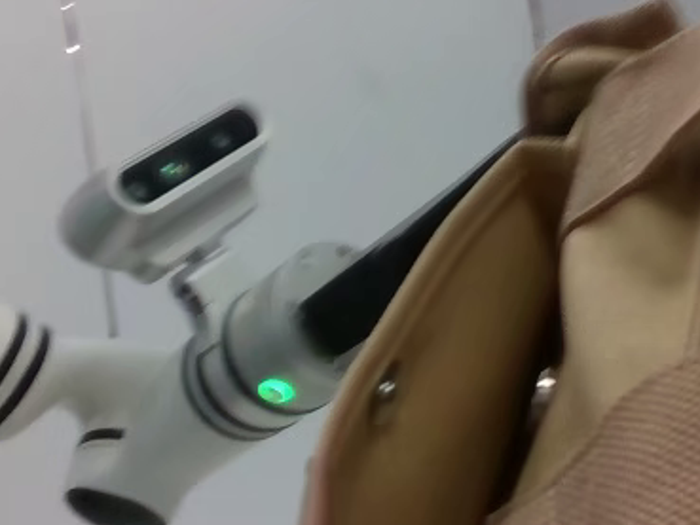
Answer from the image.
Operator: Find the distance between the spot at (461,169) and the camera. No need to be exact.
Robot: 40 inches
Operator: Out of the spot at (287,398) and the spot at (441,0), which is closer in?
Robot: The spot at (287,398)
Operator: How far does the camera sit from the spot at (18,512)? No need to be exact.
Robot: 35 inches
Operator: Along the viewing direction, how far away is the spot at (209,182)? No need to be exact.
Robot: 18 inches
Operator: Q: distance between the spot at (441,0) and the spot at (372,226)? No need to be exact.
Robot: 8 inches
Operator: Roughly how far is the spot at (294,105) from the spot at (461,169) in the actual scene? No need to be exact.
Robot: 6 inches
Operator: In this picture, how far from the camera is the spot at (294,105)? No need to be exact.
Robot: 38 inches
